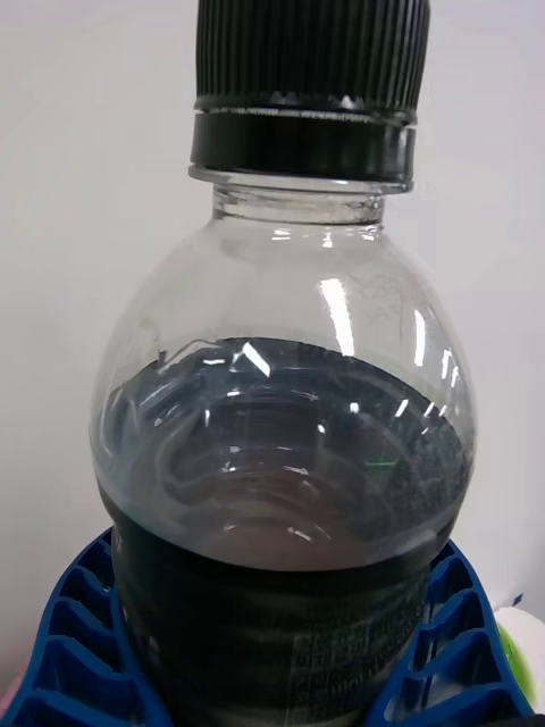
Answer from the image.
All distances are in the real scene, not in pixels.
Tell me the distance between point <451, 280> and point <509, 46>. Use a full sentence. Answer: Point <451, 280> and point <509, 46> are 17.6 centimeters apart.
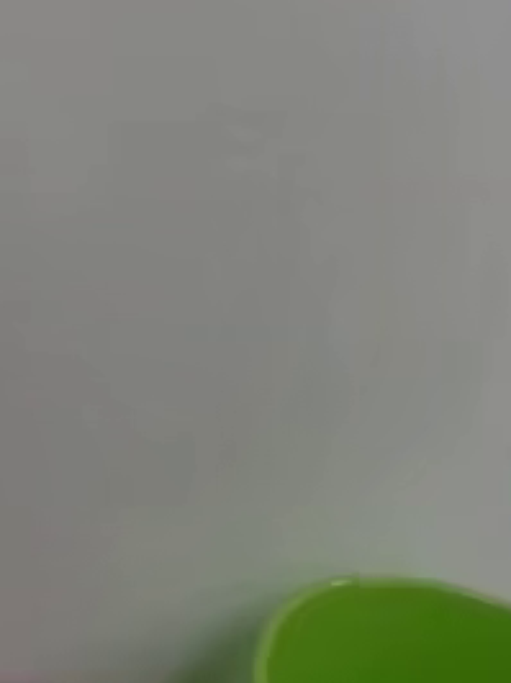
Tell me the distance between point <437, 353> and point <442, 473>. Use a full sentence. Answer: Point <437, 353> and point <442, 473> are 5.8 centimeters apart.
